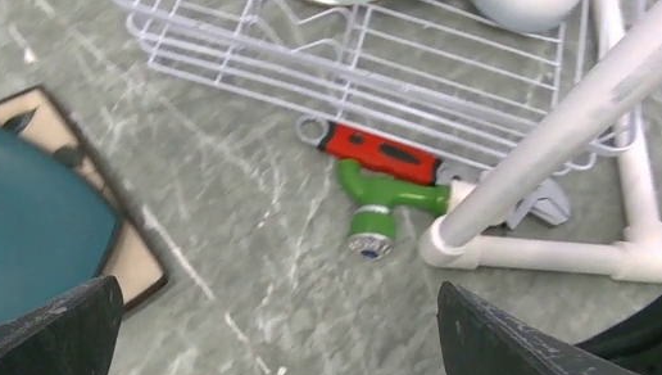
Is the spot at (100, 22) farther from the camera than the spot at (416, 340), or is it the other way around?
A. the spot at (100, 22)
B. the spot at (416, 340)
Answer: A
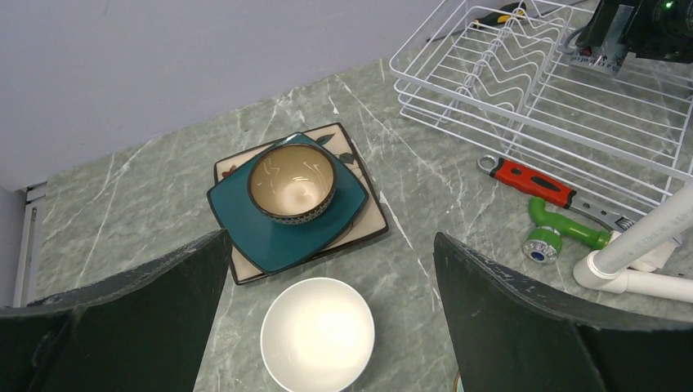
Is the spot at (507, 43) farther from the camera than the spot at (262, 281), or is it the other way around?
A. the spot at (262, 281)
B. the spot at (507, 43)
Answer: B
